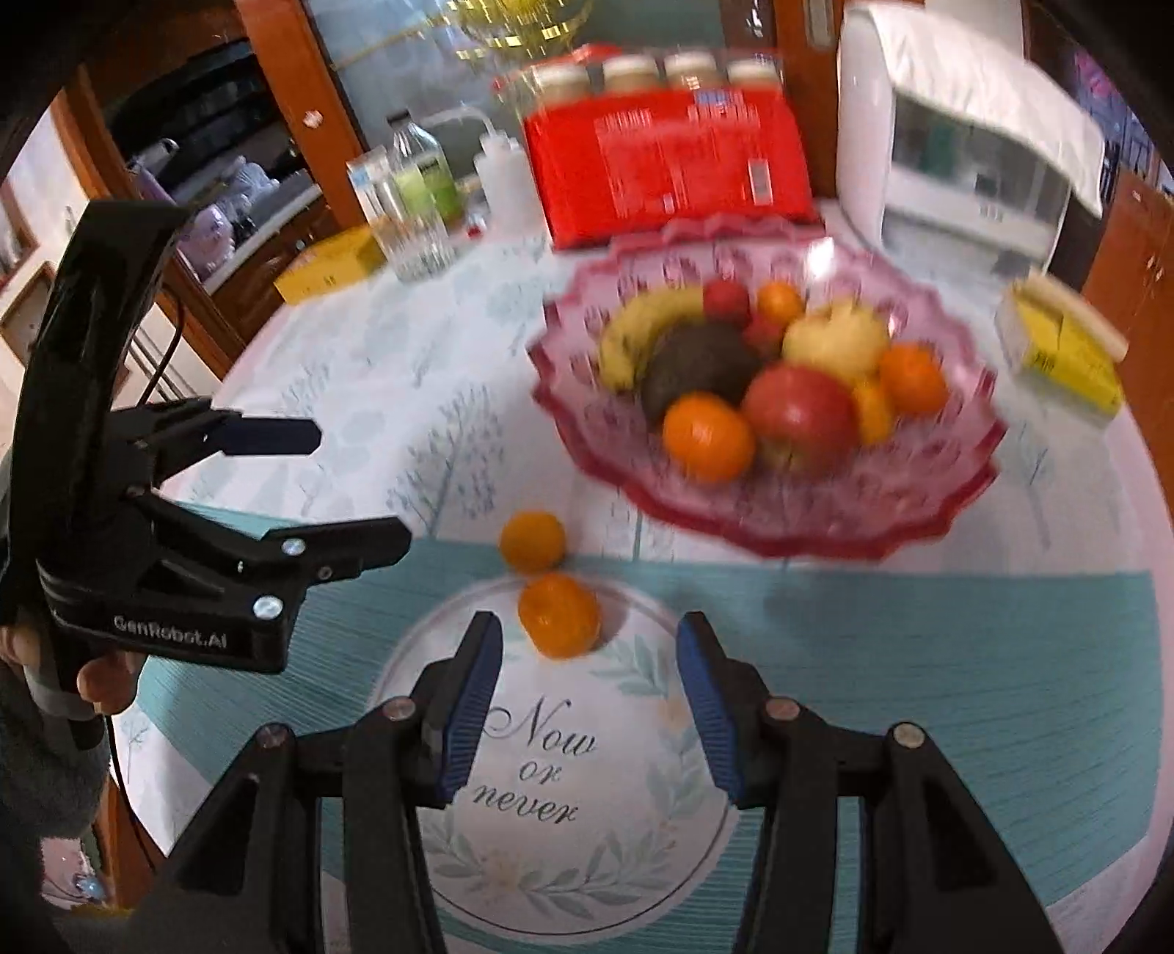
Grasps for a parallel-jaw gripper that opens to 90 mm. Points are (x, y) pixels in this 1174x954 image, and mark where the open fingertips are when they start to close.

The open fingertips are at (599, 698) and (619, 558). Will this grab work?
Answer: No

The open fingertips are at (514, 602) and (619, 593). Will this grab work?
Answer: Yes

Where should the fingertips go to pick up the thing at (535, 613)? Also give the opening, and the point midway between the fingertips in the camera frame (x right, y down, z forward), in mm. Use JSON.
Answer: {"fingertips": [[523, 662], [610, 586]], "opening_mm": 58, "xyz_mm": [-11, 59, 218]}

